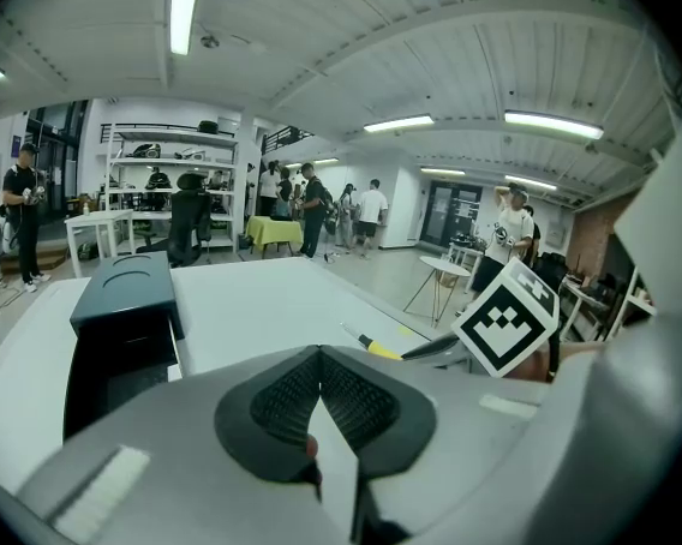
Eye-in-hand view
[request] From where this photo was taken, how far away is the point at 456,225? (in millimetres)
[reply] 5356 millimetres
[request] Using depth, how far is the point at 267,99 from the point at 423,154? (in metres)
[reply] 4.149 metres
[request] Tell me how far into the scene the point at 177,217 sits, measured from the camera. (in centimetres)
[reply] 116.7 centimetres
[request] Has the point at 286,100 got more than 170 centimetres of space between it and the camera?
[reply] yes
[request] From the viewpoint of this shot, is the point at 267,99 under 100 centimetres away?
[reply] no
